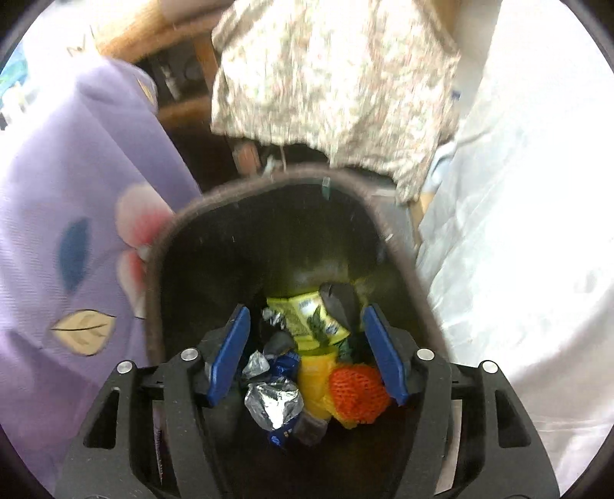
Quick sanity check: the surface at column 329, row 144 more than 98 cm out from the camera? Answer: No.
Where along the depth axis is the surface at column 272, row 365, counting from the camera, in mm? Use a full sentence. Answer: The surface at column 272, row 365 sits 284 mm from the camera.
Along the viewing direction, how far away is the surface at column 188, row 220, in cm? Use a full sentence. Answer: The surface at column 188, row 220 is at a depth of 20.0 cm.
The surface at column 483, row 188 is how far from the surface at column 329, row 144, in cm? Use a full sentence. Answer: The distance of the surface at column 329, row 144 from the surface at column 483, row 188 is about 39.4 cm.
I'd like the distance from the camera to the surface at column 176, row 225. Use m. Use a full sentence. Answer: In this image, the depth of the surface at column 176, row 225 is roughly 0.194 m.
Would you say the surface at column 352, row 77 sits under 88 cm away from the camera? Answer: Yes.
